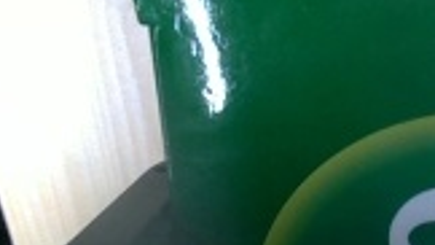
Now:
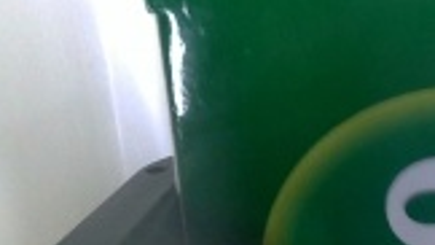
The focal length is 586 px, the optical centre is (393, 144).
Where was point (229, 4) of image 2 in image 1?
moved
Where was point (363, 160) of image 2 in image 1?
moved
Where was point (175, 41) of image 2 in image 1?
moved
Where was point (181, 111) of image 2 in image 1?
moved
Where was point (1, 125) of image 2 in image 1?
out of view
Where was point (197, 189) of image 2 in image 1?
on the gripper
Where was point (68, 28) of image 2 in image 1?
out of view
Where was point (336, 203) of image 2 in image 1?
moved
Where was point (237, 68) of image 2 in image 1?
moved
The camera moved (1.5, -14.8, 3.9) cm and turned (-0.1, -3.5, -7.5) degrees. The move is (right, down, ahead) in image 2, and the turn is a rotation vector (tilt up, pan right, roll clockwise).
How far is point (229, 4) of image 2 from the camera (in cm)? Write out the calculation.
Same point in image 1: it moved, so can't triangulate
Depth by eye ≈ 6.7 cm
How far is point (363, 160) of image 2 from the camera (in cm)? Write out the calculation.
Same point in image 1: it moved, so can't triangulate
Depth by eye ≈ 7.1 cm
